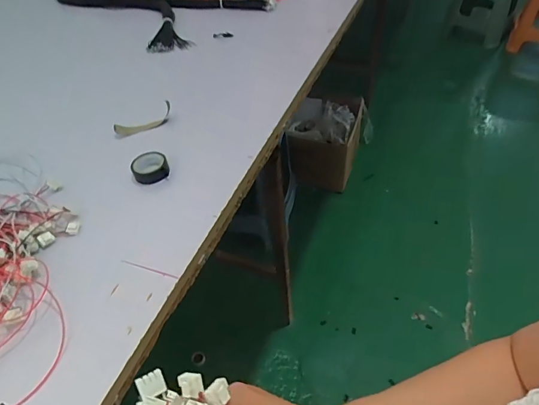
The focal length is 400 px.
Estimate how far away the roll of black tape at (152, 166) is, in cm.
58.9
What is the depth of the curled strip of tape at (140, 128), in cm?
68.6
